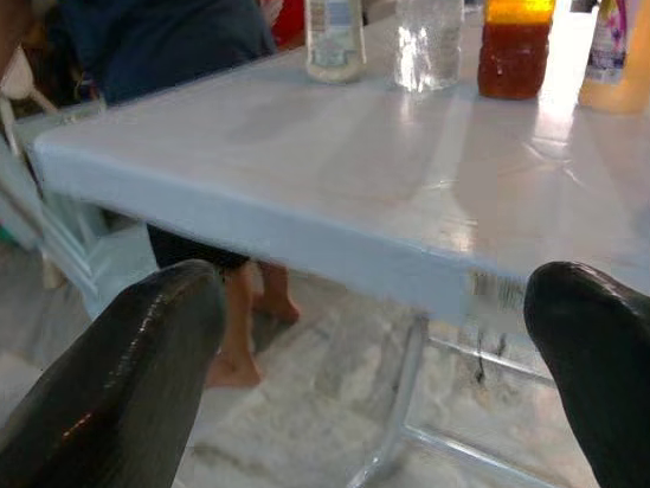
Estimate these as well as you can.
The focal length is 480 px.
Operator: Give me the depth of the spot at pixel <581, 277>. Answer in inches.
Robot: It's 3.3 in away.
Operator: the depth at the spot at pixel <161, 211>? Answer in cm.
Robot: About 32.5 cm.
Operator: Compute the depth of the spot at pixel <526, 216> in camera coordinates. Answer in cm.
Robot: Approximately 25.0 cm.
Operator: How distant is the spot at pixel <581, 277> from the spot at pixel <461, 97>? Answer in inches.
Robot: It comes to 14.5 in.
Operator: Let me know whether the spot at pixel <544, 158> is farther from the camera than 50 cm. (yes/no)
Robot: no
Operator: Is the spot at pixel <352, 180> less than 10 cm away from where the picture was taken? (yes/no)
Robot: no
